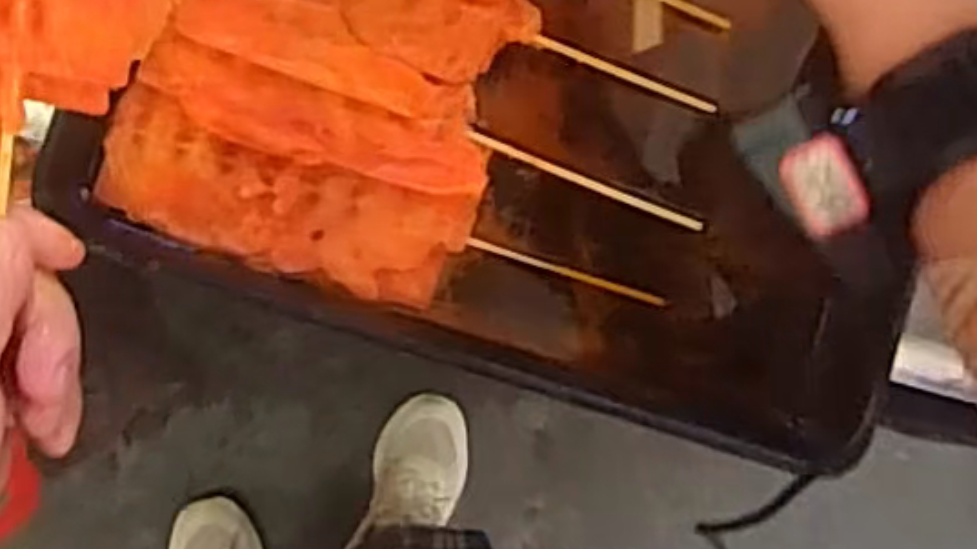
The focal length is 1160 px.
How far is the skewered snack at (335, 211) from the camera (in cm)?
56.0
